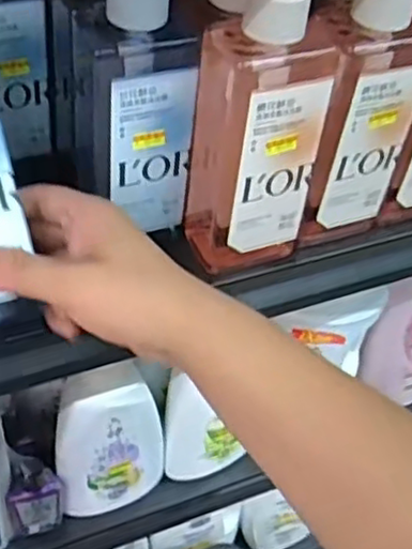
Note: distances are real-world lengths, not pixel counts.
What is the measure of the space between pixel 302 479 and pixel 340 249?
21.5cm

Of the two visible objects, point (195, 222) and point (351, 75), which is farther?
point (195, 222)

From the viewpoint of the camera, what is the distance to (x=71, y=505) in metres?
0.701

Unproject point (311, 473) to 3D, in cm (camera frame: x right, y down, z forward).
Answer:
(5.5, 10.3, 38.7)

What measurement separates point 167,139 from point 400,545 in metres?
0.264

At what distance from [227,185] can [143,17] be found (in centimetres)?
11.3

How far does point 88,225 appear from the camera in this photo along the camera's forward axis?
0.411 meters

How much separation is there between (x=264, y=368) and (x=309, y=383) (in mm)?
24

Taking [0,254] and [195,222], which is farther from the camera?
[195,222]

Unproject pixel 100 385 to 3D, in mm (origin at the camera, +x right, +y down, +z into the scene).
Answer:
(-92, 96, 626)

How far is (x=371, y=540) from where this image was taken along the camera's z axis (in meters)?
0.379

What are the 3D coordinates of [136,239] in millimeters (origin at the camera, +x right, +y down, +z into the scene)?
(-40, -21, 413)

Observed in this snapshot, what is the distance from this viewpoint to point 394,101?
0.446m

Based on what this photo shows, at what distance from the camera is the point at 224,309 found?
391 millimetres

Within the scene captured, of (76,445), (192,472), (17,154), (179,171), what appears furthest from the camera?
(192,472)

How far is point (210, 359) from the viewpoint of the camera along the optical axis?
1.275 ft

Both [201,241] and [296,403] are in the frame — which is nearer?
[296,403]

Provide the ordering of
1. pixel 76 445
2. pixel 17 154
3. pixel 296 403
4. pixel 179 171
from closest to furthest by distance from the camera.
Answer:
1. pixel 296 403
2. pixel 179 171
3. pixel 17 154
4. pixel 76 445

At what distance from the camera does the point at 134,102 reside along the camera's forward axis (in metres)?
0.421

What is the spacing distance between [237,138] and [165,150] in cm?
6.0

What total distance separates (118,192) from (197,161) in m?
0.059

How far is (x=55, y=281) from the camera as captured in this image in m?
0.393

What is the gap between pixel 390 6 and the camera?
40.9cm
